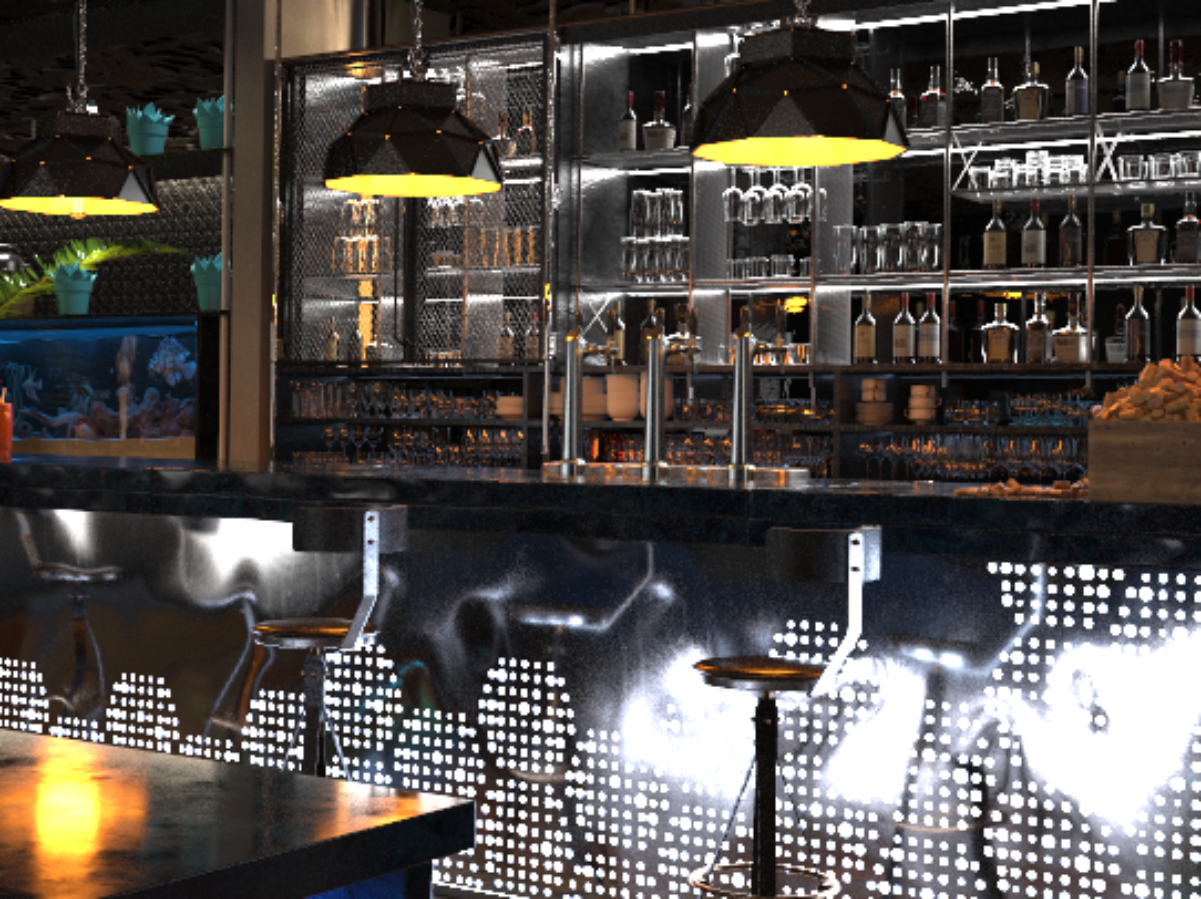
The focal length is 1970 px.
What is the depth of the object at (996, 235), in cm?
778.3
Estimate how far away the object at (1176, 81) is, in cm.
736.7
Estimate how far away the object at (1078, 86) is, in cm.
760.9
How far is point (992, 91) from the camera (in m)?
7.750
